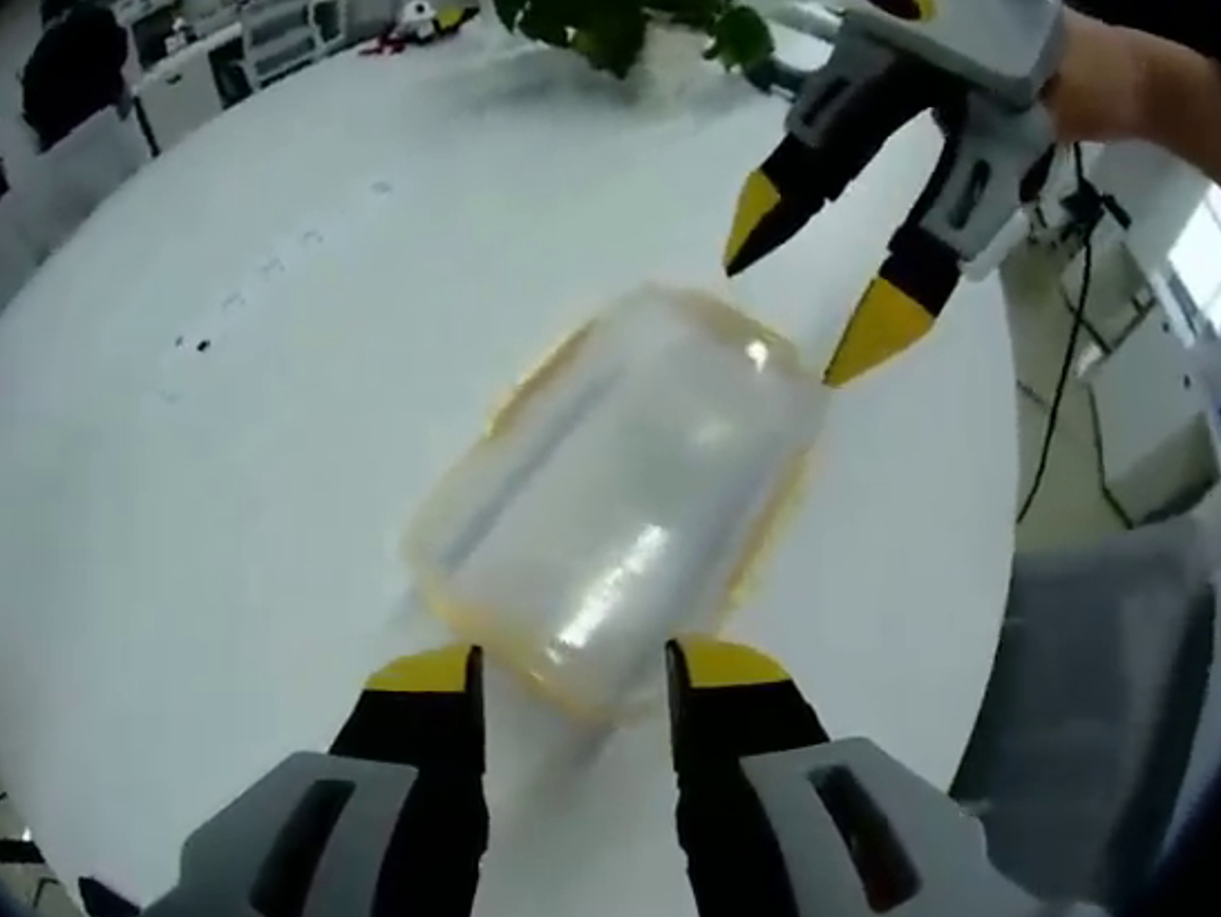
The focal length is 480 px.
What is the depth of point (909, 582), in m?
0.221
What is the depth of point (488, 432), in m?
0.252
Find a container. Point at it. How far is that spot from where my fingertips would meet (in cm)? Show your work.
Where the fingertips would meet: pixel (568, 607), depth ≈ 12.4 cm
Container: pixel (625, 495), depth ≈ 24.0 cm
Ahead = object depth - fingertip depth = 24.0 - 12.4 = 11.6 cm
Right of the fingertips ≈ 2.7 cm
Down from the fingertips ≈ -1.4 cm
Straight-line distance = sqrt(ahead^2 + right^2 + down^2) = sqrt(11.6^2 + 2.7^2 + (-1.4)^2) = 12.0 cm
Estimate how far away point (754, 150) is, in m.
0.450
